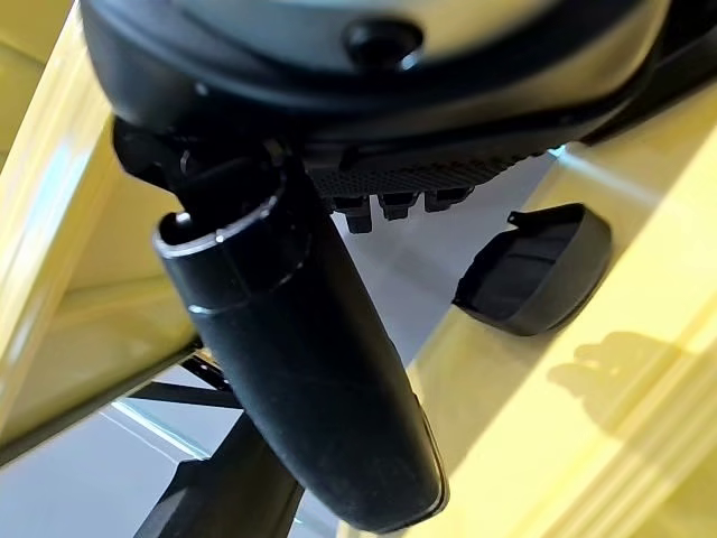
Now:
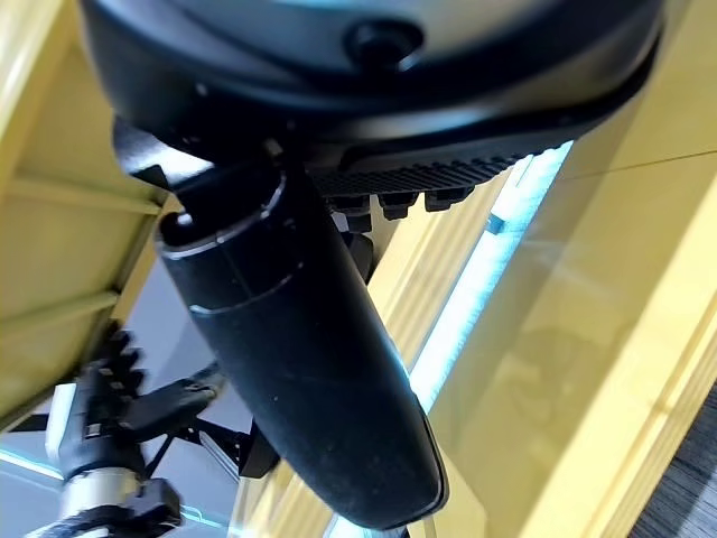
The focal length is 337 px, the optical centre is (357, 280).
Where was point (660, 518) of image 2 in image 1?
out of view
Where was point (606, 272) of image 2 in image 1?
out of view
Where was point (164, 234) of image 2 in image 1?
on the gripper
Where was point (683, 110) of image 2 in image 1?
out of view
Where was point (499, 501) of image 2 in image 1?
out of view
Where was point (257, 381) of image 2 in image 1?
on the gripper
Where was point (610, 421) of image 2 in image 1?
out of view
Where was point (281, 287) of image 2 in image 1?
on the gripper
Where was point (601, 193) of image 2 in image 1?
out of view
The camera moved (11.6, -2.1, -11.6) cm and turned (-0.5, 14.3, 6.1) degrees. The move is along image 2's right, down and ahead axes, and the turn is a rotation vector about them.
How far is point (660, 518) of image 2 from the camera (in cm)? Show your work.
Match in image 1: out of view, so can't triangulate
Depth by eye ≈ 49.5 cm
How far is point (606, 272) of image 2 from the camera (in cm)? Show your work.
Match in image 1: out of view, so can't triangulate
Depth by eye ≈ 57.3 cm
